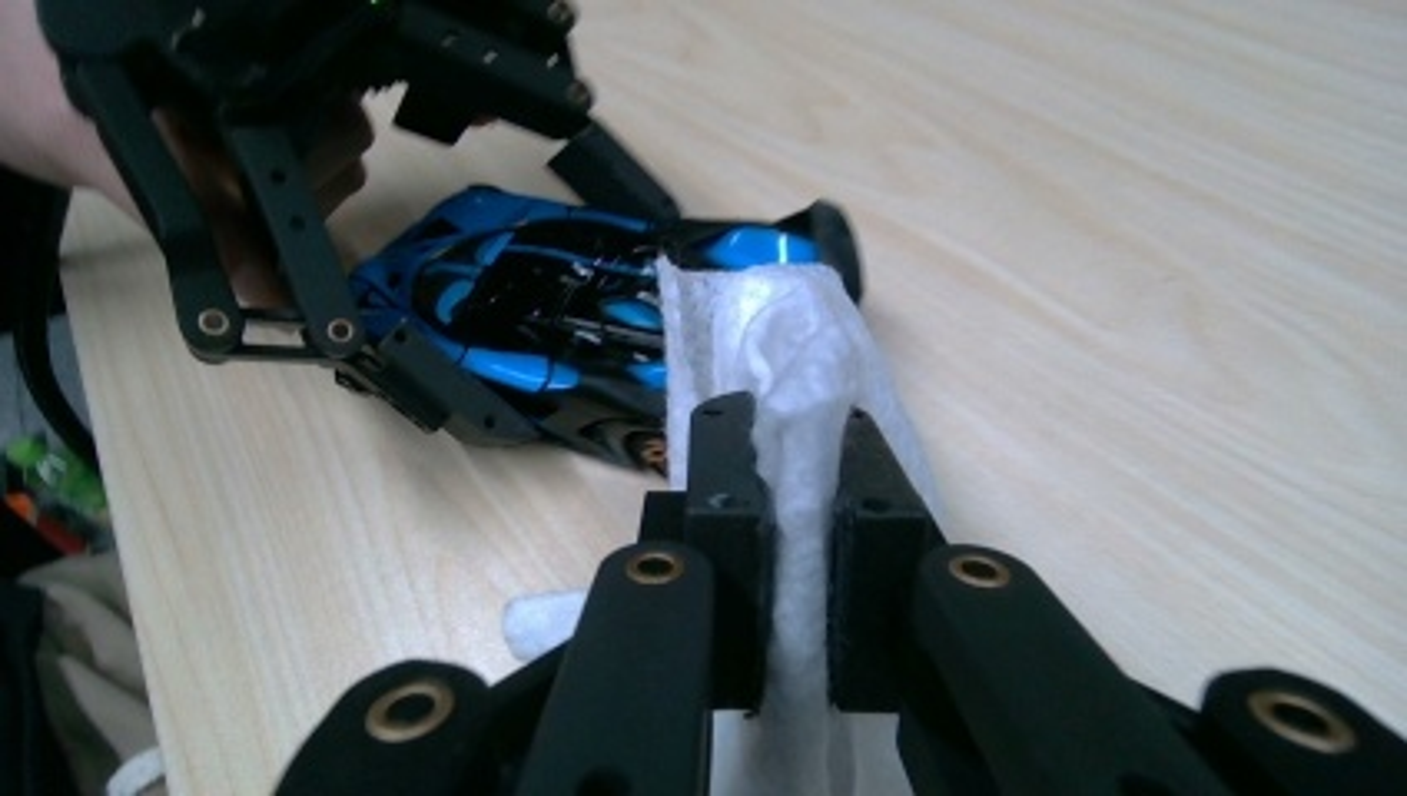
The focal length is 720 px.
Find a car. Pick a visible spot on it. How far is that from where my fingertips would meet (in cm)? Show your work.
Where the fingertips would meet: pixel (759, 439), depth: about 11.2 cm
Car: pixel (519, 280), depth: about 17.9 cm
Ahead = object depth - fingertip depth = 17.9 - 11.2 = 6.7 cm
Right of the fingertips: about -5.4 cm
Down from the fingertips: about -3.6 cm
Distance = sqrt(ahead^2 + right^2 + down^2) = sqrt(6.7^2 + (-5.4)^2 + (-3.6)^2) = 9.3 cm
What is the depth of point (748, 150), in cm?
24.4
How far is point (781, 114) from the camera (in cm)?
25.4
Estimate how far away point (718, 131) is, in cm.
25.4
